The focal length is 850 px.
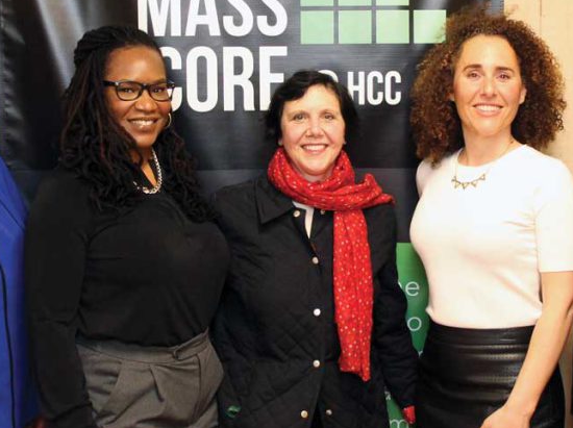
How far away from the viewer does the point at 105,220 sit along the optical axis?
73.5 inches

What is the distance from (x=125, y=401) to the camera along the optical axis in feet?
6.08

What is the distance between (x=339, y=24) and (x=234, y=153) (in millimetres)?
461

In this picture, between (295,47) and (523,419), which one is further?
(295,47)

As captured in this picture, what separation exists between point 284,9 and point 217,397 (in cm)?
108

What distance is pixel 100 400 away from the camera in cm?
186

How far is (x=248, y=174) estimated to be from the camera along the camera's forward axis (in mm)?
2416

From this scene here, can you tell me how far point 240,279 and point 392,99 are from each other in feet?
2.39

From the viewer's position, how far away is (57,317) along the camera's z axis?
180 centimetres

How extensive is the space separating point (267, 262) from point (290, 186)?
0.19m

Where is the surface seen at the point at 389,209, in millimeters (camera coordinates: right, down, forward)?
(267, -10, 2209)

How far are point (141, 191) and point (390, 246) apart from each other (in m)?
0.65

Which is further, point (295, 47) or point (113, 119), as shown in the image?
point (295, 47)

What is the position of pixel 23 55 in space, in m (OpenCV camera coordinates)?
(-0.72, -0.43, 2.40)

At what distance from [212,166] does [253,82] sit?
0.26m

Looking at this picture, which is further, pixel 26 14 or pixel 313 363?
pixel 26 14

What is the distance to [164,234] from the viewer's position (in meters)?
1.89

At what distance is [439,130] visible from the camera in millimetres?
2203

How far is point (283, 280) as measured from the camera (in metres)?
2.01

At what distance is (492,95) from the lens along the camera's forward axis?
2.02m

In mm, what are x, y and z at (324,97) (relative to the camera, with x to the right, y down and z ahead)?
(94, -284, 2108)
